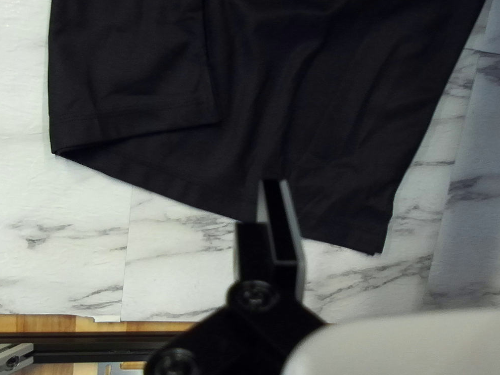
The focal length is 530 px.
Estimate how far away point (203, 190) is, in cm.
46.3
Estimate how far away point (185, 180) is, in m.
0.458
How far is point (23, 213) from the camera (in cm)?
44.0
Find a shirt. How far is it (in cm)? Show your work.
Location: (306, 47)
Edges: (48, 85), (445, 85)
Apparent size = 445 - 48 = 397 px
Physical size ~ 34.8 cm
Distance = focal length * physical size / apparent size = 530 * 34.8 / 397 = 46.5 cm
